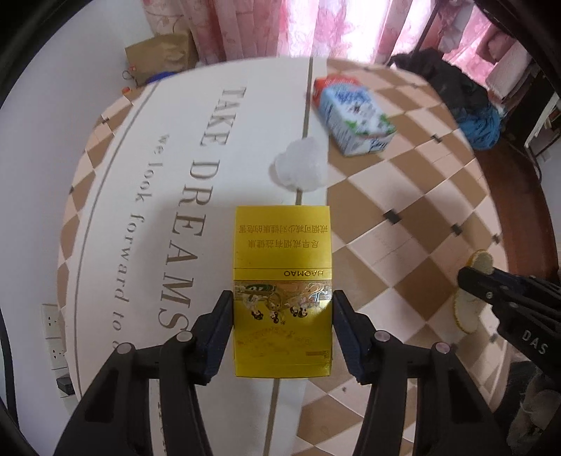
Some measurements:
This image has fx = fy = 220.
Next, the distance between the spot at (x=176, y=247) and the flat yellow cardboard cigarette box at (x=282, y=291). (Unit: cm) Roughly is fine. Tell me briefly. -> I'd say 10 cm.
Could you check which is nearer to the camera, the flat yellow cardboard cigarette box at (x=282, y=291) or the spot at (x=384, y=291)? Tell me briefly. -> The flat yellow cardboard cigarette box at (x=282, y=291).
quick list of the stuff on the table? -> yellow box, small carton, crumpled white item
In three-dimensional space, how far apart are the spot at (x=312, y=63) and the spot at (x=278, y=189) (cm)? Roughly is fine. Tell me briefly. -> Straight line: 21 cm.
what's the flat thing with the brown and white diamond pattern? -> It's the tabletop or its cover, with the checked pattern on one side and a plain white area with lettering on the other.
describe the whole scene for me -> A wrist camera looks down at a table that is part white with printed lettering and part brown-and-white diamonds. A yellow box is between the black gripper jaws, with a crumpled white item and a small blue, white and red carton further back. Pink curtains hang behind the table, and part of another black robotic device shows on the right.
